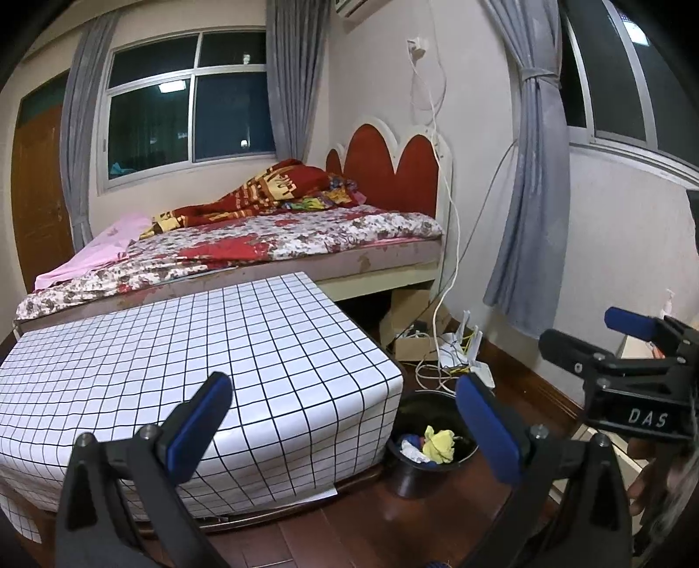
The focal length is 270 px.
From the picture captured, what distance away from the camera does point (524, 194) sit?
65.5 centimetres

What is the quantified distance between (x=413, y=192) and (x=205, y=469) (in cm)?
136.6

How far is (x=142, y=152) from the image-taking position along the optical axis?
1.505 metres

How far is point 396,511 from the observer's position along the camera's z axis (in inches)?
20.43

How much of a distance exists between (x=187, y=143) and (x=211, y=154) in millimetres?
246

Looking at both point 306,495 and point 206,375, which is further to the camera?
point 306,495

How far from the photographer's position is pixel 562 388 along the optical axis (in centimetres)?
72.8

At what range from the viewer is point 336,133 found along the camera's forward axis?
6.415ft

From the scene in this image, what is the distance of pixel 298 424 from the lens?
0.340 m

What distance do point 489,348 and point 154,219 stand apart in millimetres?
2091

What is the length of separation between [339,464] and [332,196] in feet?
4.968

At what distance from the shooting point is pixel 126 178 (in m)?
1.496

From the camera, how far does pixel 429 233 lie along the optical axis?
1.106 m

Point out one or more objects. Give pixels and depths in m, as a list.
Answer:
- black round trash bin [410,469]: 0.453 m

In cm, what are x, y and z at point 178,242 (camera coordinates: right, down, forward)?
(-69.9, -23.8, 97.4)

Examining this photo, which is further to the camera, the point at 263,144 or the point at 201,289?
the point at 263,144

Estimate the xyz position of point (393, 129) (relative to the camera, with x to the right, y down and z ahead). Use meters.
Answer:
(0.307, -1.003, 1.343)

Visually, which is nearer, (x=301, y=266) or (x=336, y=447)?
(x=336, y=447)
